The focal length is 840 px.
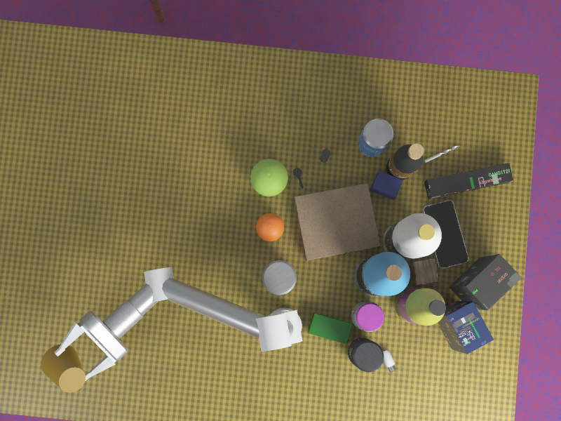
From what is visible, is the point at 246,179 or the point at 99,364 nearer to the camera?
the point at 99,364

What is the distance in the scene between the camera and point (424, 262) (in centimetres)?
187.4

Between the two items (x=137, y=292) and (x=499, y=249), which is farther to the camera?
(x=499, y=249)

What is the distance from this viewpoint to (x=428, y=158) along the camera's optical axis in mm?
1931

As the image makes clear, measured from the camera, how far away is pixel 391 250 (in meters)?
1.819

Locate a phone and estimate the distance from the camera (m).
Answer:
(451, 234), 1.914 m

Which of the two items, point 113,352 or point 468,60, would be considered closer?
point 113,352

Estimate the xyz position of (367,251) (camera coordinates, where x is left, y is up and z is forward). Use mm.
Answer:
(-199, -94, 1916)

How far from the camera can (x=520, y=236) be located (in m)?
1.924

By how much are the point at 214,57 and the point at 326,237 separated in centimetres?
49.5

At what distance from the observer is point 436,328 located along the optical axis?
1.900m

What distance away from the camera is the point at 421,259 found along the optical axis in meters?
1.915

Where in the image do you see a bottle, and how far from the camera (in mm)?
[383, 274], 1628 mm

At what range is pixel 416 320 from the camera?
1.710m

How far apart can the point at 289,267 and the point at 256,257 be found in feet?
0.441

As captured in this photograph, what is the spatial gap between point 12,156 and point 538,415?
6.051 ft

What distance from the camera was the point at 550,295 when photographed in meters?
2.778

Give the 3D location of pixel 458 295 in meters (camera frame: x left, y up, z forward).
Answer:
(-0.401, -0.192, 1.893)

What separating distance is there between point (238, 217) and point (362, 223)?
284 millimetres
